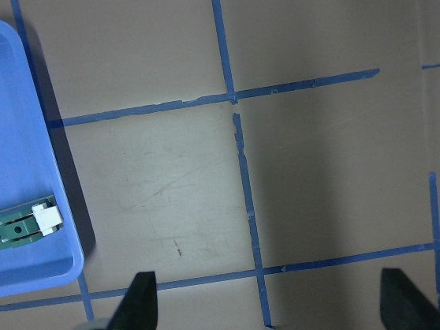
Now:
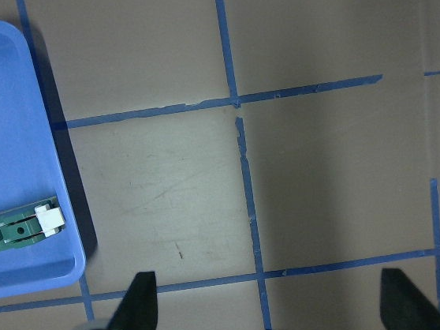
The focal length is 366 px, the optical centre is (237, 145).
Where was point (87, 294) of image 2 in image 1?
[86, 292]
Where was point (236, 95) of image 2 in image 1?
[232, 90]
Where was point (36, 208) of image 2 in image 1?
[33, 207]
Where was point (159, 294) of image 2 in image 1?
[159, 292]
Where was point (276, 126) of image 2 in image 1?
[273, 122]
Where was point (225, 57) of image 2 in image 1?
[222, 52]
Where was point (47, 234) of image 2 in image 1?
[45, 233]
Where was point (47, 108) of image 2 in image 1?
[43, 106]
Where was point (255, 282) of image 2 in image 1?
[254, 278]
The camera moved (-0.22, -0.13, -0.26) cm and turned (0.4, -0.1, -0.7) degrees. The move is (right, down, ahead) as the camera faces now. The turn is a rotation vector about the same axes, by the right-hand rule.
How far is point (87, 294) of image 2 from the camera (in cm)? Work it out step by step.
In image 1: (86, 292)
Lens distortion: small
Without the rotation = (86, 292) rotated by (-0.4, 0.1, 0.7) degrees = (85, 293)
Shift in x = 85 − 87 = -2 px, too small to triangulate
Depth ≈ 50.1 cm
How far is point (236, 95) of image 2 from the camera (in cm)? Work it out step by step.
In image 1: (232, 90)
Lens distortion: small
Without the rotation = (232, 90) rotated by (-0.4, 0.1, 0.7) degrees = (233, 93)
Shift in x = 233 − 236 = -3 px, too small to triangulate
Depth ≈ 45.9 cm
